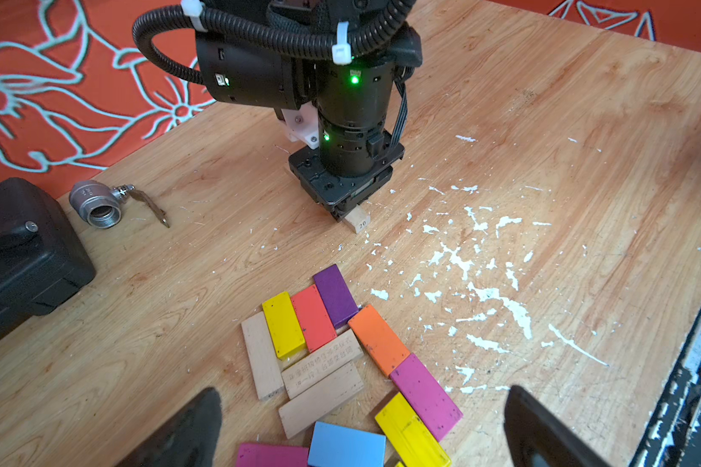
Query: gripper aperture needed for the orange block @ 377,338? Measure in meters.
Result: 0.030 m
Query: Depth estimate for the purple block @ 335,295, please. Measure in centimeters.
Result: 30.0 cm
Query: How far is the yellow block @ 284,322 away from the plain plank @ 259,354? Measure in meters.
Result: 0.035 m
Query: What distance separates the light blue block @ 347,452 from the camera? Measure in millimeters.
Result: 229 mm
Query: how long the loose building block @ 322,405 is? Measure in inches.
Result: 3.0 in
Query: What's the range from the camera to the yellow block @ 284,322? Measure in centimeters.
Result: 29.3 cm
